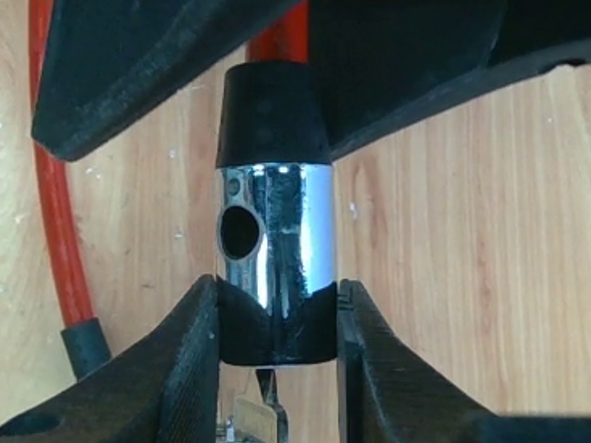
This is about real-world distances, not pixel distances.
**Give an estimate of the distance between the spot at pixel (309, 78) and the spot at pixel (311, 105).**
0.6 centimetres

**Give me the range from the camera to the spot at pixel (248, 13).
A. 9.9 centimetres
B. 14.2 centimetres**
A

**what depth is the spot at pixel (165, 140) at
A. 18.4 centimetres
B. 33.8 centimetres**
B

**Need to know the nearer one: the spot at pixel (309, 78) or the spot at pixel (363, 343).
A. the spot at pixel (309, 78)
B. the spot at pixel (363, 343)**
B

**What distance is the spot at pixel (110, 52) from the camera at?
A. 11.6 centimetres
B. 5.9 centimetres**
A

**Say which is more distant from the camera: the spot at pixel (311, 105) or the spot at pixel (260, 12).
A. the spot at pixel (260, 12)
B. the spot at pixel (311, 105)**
B

